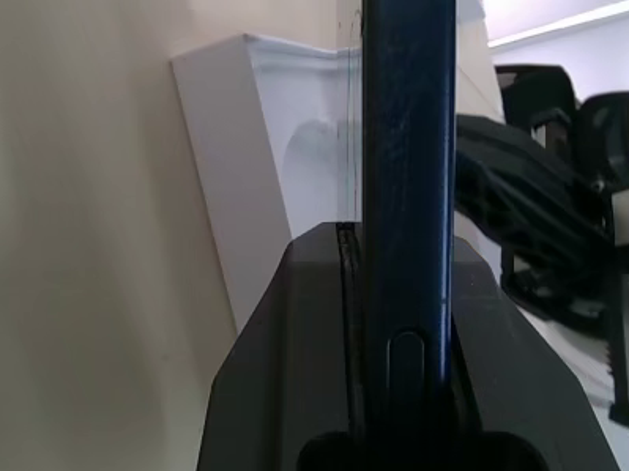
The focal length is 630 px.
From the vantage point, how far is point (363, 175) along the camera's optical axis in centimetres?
6.2

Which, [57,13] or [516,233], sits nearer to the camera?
[57,13]

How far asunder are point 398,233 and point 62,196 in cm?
7.9

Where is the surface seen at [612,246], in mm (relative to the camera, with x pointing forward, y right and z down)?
(191, 92, 3)

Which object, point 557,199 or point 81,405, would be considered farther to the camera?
point 557,199

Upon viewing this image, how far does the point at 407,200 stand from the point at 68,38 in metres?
0.095

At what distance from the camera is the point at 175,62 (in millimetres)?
155

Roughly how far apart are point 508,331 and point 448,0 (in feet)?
0.122

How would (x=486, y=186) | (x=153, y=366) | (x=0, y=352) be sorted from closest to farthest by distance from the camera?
(x=0, y=352), (x=153, y=366), (x=486, y=186)

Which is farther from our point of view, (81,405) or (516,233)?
(516,233)

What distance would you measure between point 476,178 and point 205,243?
0.075 m

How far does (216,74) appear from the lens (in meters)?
0.157

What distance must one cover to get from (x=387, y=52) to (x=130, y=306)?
0.289 feet

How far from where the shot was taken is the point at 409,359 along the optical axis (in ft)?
0.205

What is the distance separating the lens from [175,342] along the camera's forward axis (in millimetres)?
139

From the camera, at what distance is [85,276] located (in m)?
0.119

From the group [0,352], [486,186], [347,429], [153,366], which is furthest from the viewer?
[486,186]

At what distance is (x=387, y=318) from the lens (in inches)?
2.44

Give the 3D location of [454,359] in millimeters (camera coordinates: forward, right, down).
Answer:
(69, 15, 13)

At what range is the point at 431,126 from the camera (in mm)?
60

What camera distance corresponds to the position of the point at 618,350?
184 millimetres

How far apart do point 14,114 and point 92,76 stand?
0.078ft

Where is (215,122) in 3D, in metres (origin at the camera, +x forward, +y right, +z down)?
(0.159, -0.026, -0.030)
